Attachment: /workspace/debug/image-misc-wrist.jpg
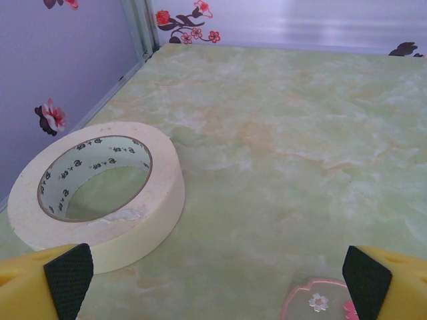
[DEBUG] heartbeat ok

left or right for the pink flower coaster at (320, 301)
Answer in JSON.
{"value": "right"}
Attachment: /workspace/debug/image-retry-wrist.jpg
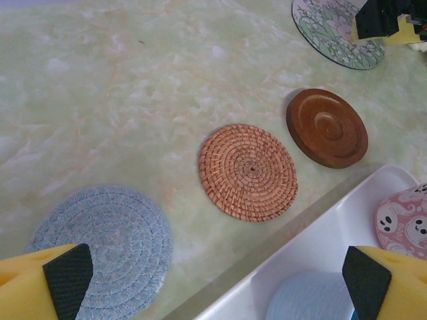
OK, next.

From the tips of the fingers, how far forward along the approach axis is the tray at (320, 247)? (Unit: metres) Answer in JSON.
{"value_m": 0.115}
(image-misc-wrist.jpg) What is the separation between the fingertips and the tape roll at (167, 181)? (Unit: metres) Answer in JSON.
{"value_m": 0.089}
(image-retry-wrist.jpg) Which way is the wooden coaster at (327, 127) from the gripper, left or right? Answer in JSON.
{"value": "right"}
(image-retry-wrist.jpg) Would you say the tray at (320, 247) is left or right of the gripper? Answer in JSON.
{"value": "right"}
